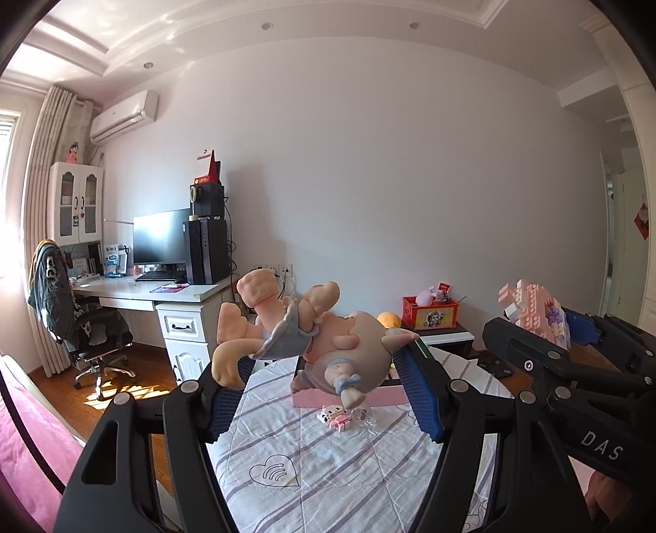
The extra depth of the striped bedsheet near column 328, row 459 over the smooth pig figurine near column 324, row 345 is 0.19 m.
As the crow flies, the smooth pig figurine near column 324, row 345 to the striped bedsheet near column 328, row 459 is 0.30 m.
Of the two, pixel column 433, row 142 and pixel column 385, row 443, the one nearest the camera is pixel column 385, row 443.
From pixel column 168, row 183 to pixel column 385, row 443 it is 2.00 m.
